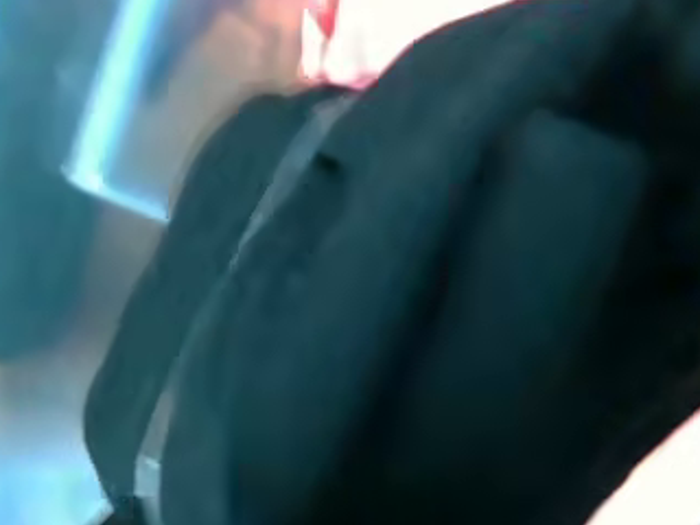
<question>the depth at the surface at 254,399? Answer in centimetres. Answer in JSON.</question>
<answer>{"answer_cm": 7.5}</answer>
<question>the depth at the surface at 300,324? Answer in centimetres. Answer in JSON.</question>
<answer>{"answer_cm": 7.6}</answer>
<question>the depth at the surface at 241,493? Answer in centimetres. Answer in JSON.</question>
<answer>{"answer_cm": 7.3}</answer>
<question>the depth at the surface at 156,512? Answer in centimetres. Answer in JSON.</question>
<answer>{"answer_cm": 8.1}</answer>
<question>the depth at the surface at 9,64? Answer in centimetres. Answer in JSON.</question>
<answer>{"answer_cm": 16.9}</answer>
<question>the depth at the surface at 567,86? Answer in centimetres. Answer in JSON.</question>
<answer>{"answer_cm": 8.3}</answer>
